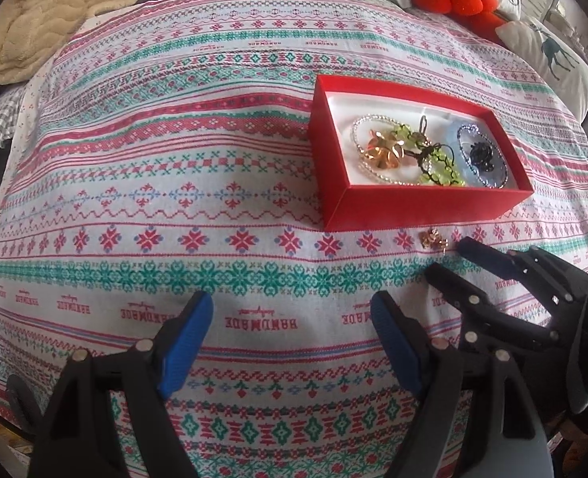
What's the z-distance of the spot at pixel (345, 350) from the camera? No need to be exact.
131 millimetres.
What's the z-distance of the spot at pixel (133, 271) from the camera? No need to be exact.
120 millimetres.
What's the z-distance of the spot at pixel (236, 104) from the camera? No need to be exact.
181 millimetres.
